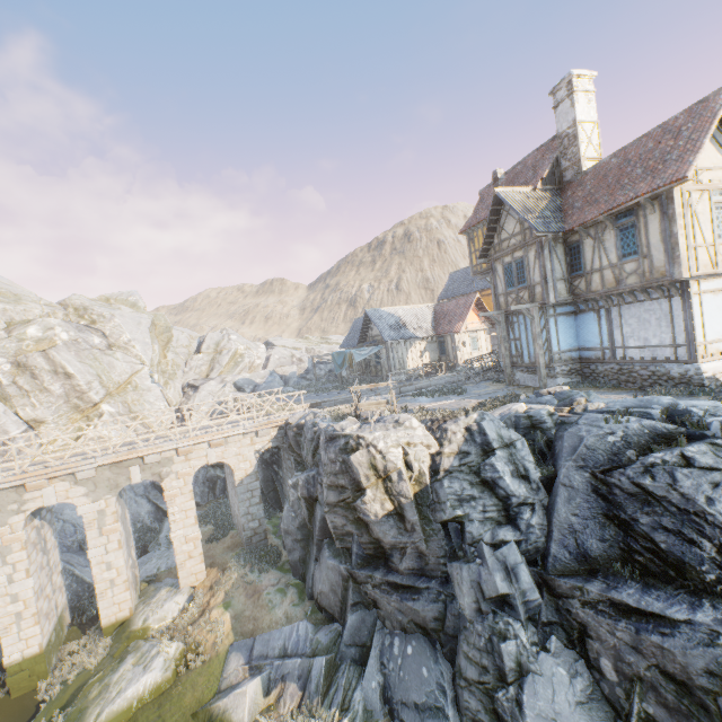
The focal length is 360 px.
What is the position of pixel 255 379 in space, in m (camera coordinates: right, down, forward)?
(-10.50, 1.85, 35.94)

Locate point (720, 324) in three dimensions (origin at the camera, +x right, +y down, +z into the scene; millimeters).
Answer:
(12768, -1303, 12828)

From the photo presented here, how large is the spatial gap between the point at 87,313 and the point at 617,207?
131ft

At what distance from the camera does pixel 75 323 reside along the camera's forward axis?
30797 millimetres

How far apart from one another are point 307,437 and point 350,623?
270 inches

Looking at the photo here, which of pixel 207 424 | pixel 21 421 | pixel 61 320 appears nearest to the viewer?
pixel 207 424

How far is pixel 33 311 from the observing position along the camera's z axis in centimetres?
2953

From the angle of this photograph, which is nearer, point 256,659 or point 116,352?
point 256,659

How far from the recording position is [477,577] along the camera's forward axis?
968 cm

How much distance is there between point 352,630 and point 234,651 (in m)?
4.50

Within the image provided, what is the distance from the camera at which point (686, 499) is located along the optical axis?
813cm

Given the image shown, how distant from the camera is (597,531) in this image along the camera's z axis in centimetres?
931

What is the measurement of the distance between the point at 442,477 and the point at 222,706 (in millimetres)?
9415

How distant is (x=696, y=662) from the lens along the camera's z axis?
702 cm

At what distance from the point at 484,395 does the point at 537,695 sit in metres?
11.4

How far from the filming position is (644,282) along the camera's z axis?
13258mm

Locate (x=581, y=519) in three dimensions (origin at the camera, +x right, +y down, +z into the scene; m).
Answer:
(5.82, 4.18, 9.52)

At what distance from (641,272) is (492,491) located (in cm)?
1000

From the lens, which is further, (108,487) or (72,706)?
(108,487)

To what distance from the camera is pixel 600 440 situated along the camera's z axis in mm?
9859

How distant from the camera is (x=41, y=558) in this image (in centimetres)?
1523

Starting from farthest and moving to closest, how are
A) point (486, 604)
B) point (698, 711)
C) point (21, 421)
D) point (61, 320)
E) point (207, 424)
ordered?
point (61, 320) > point (21, 421) > point (207, 424) > point (486, 604) > point (698, 711)

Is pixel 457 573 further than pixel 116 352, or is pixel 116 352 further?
pixel 116 352
